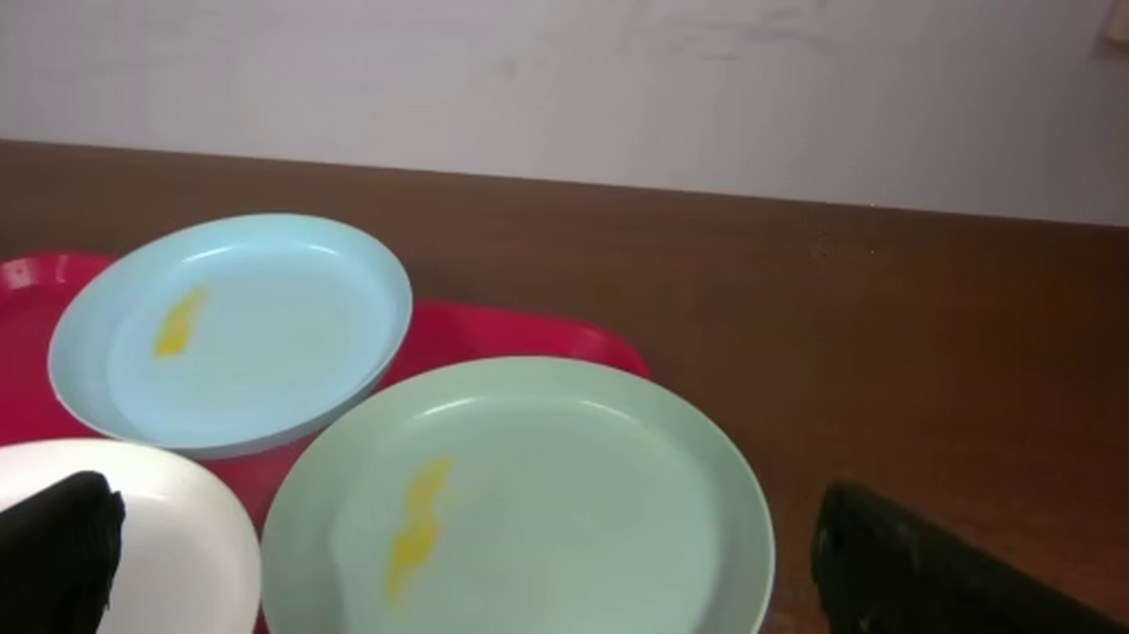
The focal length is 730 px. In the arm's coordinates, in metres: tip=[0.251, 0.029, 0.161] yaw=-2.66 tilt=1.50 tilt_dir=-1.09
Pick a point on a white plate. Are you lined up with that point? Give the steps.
White plate: at (187, 576)
Going straight down, the gripper lands: below the picture
Error right in the picture ≈ -0.104 m
Error up in the picture ≈ 0.113 m
Picture right, in the arm's axes = (cos(yaw), sin(yaw)) = (cos(-2.66), sin(-2.66)) = (-0.886, -0.463)
Picture up, in the arm's axes = (-sin(yaw), cos(yaw)) = (0.463, -0.886)
Move = error right × picture right + error up × picture up = -0.104 × (-0.886, -0.463) + 0.113 × (0.463, -0.886) = (0.144, -0.052) m
Goal = tip + move = (0.251, 0.029) + (0.144, -0.052) = (0.395, -0.023) m
Length of the move = √(0.144² + (-0.052)²) = 0.153 m
Lined up (within 0.02 m)? 0.153 ≥ 0.02, so no
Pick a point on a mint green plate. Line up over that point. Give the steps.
Mint green plate: at (520, 509)
Going straight down, the gripper lands: below the picture
Error right in the picture ≈ 0.024 m
Error up in the picture ≈ 0.144 m
Picture right, in the arm's axes = (cos(yaw), sin(yaw)) = (cos(-2.66), sin(-2.66)) = (-0.886, -0.463)
Picture up, in the arm's axes = (-sin(yaw), cos(yaw)) = (0.463, -0.886)
Move = error right × picture right + error up × picture up = 0.024 × (-0.886, -0.463) + 0.144 × (0.463, -0.886) = (0.045, -0.139) m
Goal = tip + move = (0.251, 0.029) + (0.045, -0.139) = (0.296, -0.110) m
Length of the move = √(0.045² + (-0.139)²) = 0.146 m
Lined up to begin with (within 0.02 m)? 0.146 ≥ 0.02, so no
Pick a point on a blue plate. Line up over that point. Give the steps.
Blue plate: at (227, 339)
Going straight down, the gripper lands: below the picture
Error right in the picture ≈ -0.130 m
Error up in the picture ≈ 0.260 m
Picture right, in the arm's axes = (cos(yaw), sin(yaw)) = (cos(-2.66), sin(-2.66)) = (-0.886, -0.463)
Picture up, in the arm's axes = (-sin(yaw), cos(yaw)) = (0.463, -0.886)
Move = error right × picture right + error up × picture up = -0.130 × (-0.886, -0.463) + 0.260 × (0.463, -0.886) = (0.236, -0.170) m
Goal = tip + move = (0.251, 0.029) + (0.236, -0.170) = (0.487, -0.141) m
Length of the move = √(0.236² + (-0.170)²) = 0.291 m
Lined up to begin with (within 0.02 m)? 0.291 ≥ 0.02, so no
